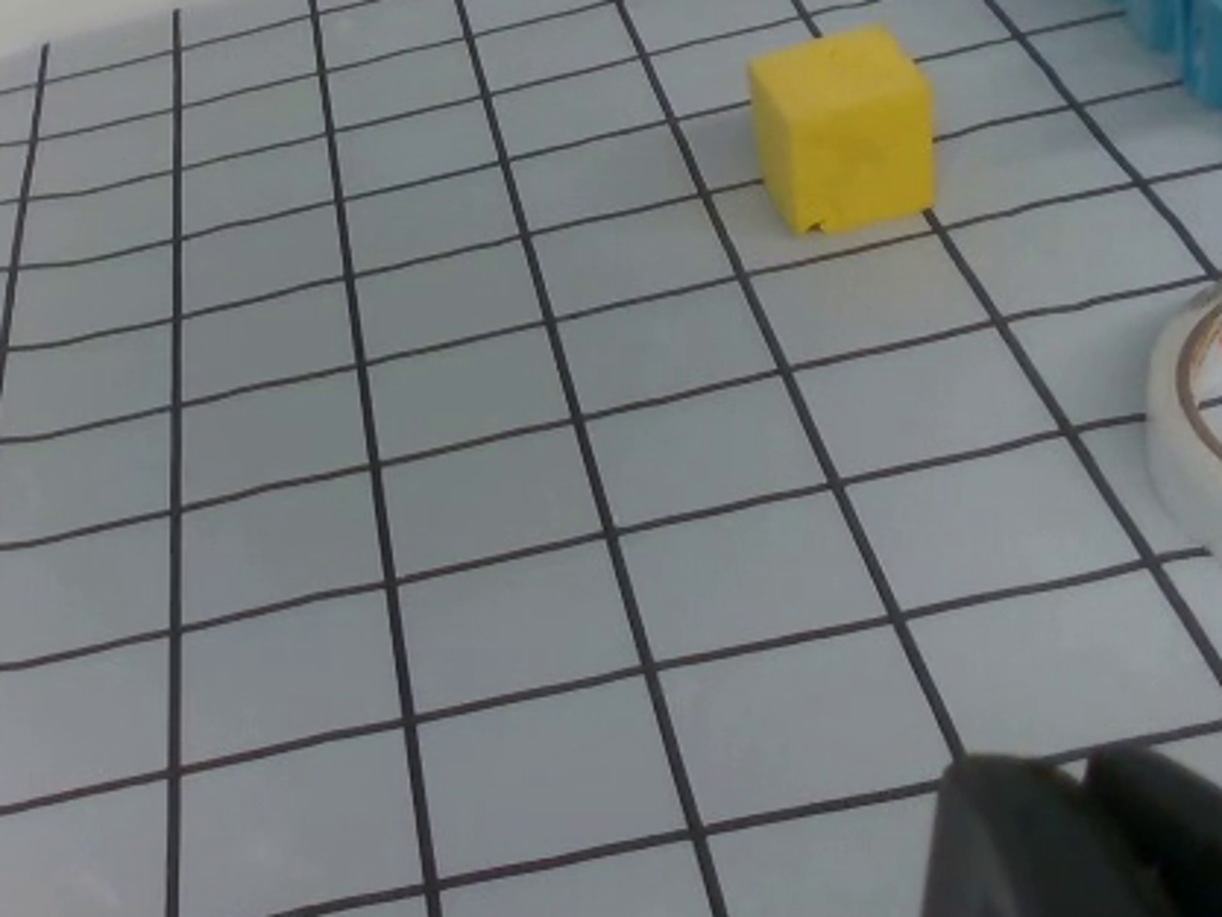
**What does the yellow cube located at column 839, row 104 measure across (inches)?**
1.7

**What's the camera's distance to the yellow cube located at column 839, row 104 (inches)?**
17.6

